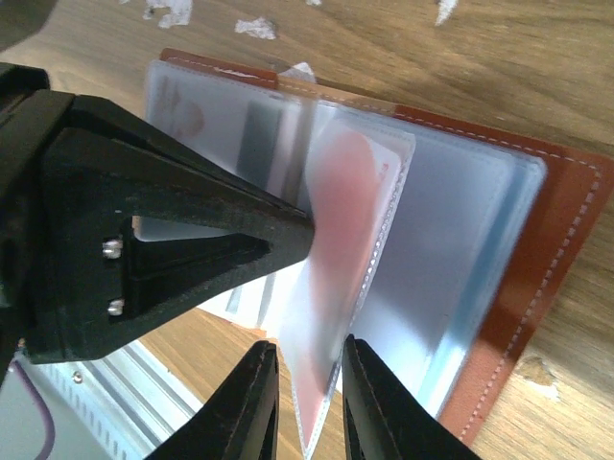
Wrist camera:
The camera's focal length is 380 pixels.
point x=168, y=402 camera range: 0.229 meters
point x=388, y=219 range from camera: 0.104 meters
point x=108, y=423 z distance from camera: 0.284 meters
